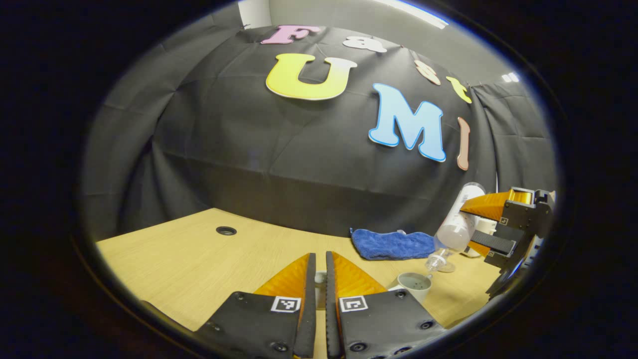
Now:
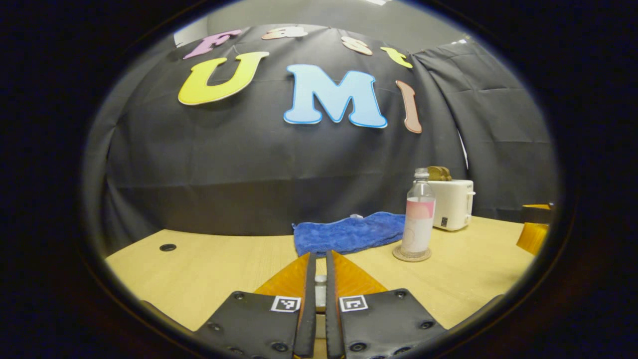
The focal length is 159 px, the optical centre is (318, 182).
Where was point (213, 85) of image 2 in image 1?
[304, 82]
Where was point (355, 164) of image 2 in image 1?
[414, 188]
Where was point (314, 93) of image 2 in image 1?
[395, 118]
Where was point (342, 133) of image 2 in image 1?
[410, 160]
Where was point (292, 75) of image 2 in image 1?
[377, 93]
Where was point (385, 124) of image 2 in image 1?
[443, 159]
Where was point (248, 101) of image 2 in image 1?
[337, 109]
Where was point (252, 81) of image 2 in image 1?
[345, 90]
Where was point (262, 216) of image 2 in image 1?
[328, 216]
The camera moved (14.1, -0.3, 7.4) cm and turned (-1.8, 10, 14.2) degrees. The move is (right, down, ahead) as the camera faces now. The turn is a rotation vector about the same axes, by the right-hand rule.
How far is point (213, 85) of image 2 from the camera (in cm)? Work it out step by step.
Match in image 1: (304, 82)
Lens distortion: too large to triangulate
Depth ≈ 37.1 cm
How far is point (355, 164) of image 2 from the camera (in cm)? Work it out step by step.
Match in image 1: (414, 188)
Lens distortion: too large to triangulate
Depth ≈ 52.5 cm
